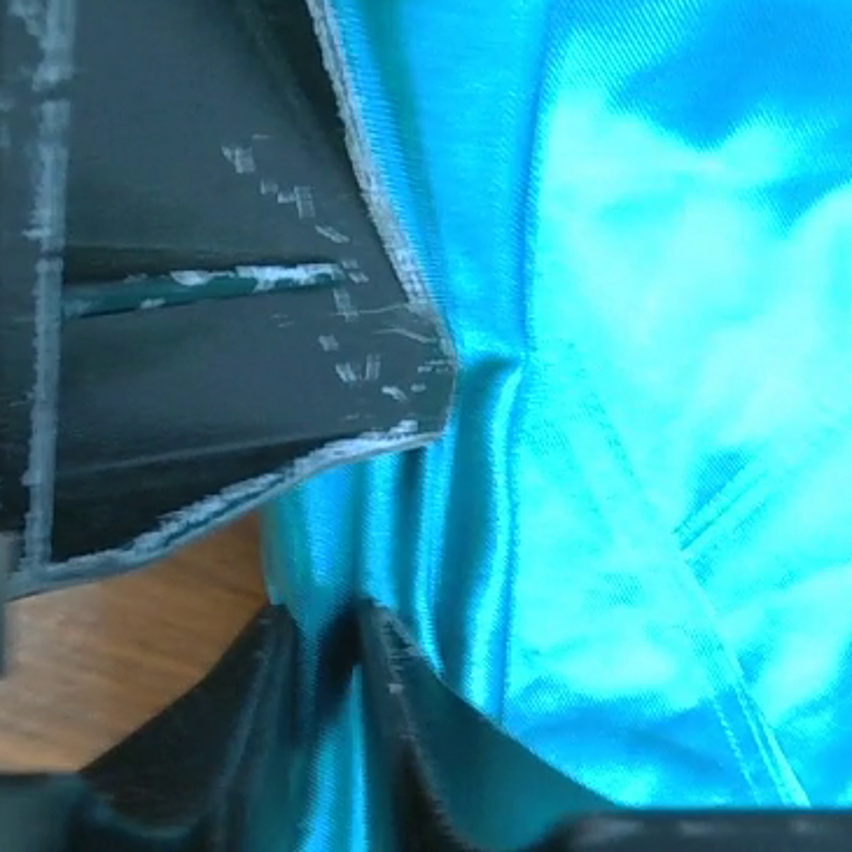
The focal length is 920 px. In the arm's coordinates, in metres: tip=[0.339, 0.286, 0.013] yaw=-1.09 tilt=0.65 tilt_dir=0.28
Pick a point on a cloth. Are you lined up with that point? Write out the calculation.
Cloth: pixel (722, 538)
Spot straight below the gripper: (325, 626)
Gap right in the picture ≈ 0.070 m
Gap up in the picture ≈ 0.012 m
Picture right, in the arm's axes = (cos(yaw), sin(yaw)) = (cos(-1.09), sin(-1.09)) = (0.462, -0.887)
Picture up, in the arm's axes = (-sin(yaw), cos(yaw)) = (0.887, 0.462)
Move = gap right · picture right + gap up · picture up = 0.070 · (0.462, -0.887) + 0.012 · (0.887, 0.462) = (0.043, -0.057) m
Target = tip + move = (0.339, 0.286) + (0.043, -0.057) = (0.382, 0.229) m
Length of the move = √(0.043² + (-0.057)²) = 0.071 m
Lined up (within 0.02 m)? 0.071 ≥ 0.02, so no
